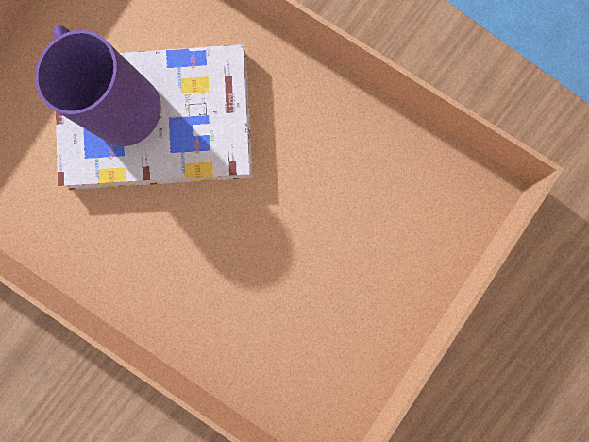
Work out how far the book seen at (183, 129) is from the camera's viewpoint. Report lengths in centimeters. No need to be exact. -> 61 centimetres
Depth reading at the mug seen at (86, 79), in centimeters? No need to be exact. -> 58 centimetres
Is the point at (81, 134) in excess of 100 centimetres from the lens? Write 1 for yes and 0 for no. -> 0
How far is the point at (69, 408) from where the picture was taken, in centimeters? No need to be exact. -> 61 centimetres
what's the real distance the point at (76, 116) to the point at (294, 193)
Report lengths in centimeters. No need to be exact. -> 24 centimetres
